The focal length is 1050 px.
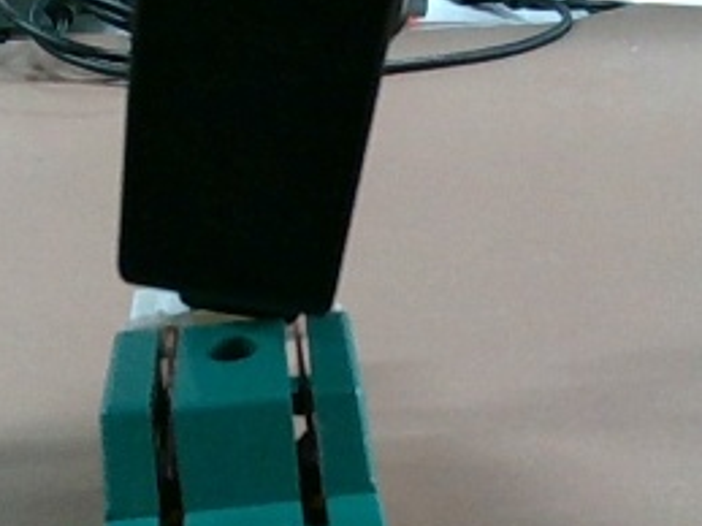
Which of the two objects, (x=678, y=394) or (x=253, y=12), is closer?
(x=253, y=12)

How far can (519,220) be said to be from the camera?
342 millimetres

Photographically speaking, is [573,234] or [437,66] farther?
[437,66]

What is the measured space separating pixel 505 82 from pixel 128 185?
0.349 metres

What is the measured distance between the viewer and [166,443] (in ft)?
0.530

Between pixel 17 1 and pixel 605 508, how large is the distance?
0.439 meters

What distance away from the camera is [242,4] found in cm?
15.3

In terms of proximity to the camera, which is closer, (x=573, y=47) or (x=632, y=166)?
(x=632, y=166)

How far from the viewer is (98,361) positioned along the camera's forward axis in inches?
10.51

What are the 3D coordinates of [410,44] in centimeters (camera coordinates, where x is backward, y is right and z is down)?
(-55.7, 3.1, -11.2)

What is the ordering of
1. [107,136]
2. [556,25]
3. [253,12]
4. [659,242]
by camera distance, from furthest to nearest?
1. [556,25]
2. [107,136]
3. [659,242]
4. [253,12]

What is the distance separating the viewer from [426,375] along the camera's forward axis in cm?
25.5

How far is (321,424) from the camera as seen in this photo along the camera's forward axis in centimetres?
16.1

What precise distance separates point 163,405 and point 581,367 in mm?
126

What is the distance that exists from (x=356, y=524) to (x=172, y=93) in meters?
0.070

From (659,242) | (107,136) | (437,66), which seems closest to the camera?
(659,242)

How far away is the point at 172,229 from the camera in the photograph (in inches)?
6.61

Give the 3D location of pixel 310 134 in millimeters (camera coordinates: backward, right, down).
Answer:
(-161, -6, -19)

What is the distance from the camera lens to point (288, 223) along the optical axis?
0.167 metres

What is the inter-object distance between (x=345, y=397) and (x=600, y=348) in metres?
0.120

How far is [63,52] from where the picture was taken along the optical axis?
0.518 metres

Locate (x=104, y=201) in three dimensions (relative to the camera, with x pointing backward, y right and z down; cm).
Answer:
(-36.9, -8.5, -2.1)
